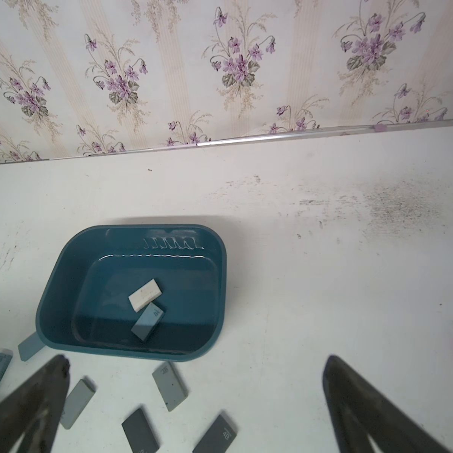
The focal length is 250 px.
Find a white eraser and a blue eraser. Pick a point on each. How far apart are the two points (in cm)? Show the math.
White eraser: at (149, 291), depth: about 37.6 cm
Blue eraser: at (152, 315), depth: about 35.7 cm
Offset in the image plane: about 2.7 cm
Depth offset = 37.6 - 35.7 = 1.9 cm
Straight-line distance = sqrt(offset in the image plane^2 + depth offset^2) = sqrt(2.7^2 + 1.9^2) = 3.3 cm
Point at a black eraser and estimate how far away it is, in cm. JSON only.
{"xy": [134, 430], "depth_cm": 29.1}
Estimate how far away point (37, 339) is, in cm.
37.5
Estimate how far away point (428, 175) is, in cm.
41.7
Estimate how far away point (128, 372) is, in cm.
33.4
